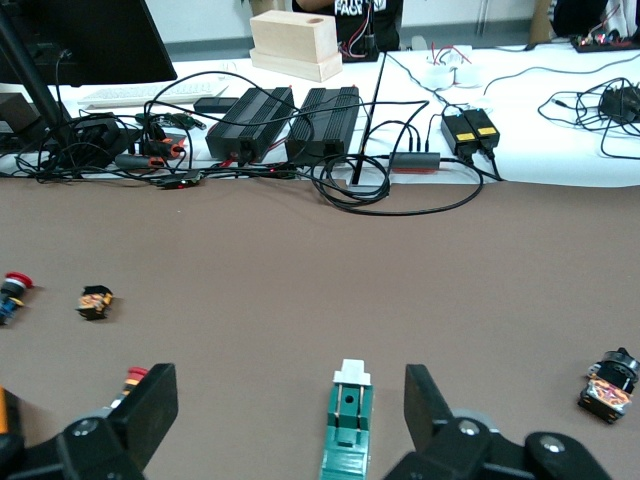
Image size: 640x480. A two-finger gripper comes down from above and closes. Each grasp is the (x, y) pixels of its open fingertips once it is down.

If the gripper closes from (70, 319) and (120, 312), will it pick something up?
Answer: Yes

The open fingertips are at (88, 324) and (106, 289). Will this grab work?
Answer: Yes

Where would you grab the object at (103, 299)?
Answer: [[79, 319], [117, 293]]

